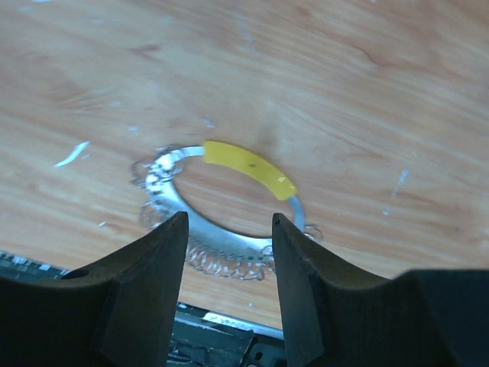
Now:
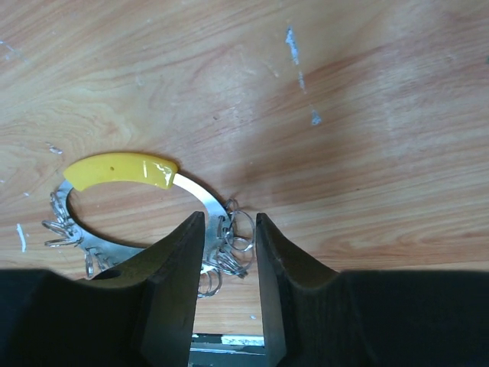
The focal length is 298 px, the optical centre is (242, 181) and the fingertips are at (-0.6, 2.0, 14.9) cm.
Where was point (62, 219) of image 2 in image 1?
[159, 168]
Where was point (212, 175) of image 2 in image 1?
[310, 207]
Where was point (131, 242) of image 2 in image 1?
[206, 216]
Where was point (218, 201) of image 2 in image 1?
[304, 224]
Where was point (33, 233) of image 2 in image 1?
[97, 159]
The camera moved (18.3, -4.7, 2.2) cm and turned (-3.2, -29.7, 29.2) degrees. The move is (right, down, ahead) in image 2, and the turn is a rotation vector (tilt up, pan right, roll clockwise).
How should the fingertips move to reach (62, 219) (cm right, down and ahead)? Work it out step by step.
Match in image 1: (159, 168)
Lens distortion: small
Corrected for the turn = (159, 168) rotated by (3.2, 29.7, -29.2) degrees = (310, 155)
Disparity in x = 310 - 62 = 248 px
Pixels from centre = 310 - 242 = 68 px
Depth = (focal length · move right - pixels from centre · move ahead) / disparity = (298 · 18.3 - 68 · 2.2) / 248 = (5453.4 - 149.6) / 248 = 5303.8 / 248 = 21.4 cm
Right of the camera ≈ -13.1 cm
Down from the camera ≈ 2.7 cm
Offset = (right, down, depth) - fingertips = (-13.1, 2.7, 21.4) - (-0.6, 2.0, 14.9) = (-12.5, 0.7, 6.5) cm
If I closed now, would that point be between the fingertips? no
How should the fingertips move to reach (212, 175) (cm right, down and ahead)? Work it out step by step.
Match in image 1: (310, 207)
Lens distortion: small
Corrected for the turn = (310, 207) rotated by (3.2, 29.7, -29.2) degrees = (508, 100)
Disparity in x = 508 - 212 = 296 px
Pixels from centre = 508 - 242 = 266 px
Depth = (focal length · move right - pixels from centre · move ahead) / disparity = (298 · 18.3 - 266 · 2.2) / 296 = (5453.4 - 585.2) / 296 = 4868.2 / 296 = 16.4 cm
Right of the camera = (x - centre x) · depth / focal length = (212 - 242) · 16.4 / 298 = -1.7 cm
Down from the camera = (y - centre y) · depth / focal length = (175 - 181) · 16.4 / 298 = -0.3 cm
Offset = (right, down, depth) - fingertips = (-1.7, -0.3, 16.4) - (-0.6, 2.0, 14.9) = (-1.1, -2.3, 1.5) cm
If I closed now, would that point be between the fingertips? no
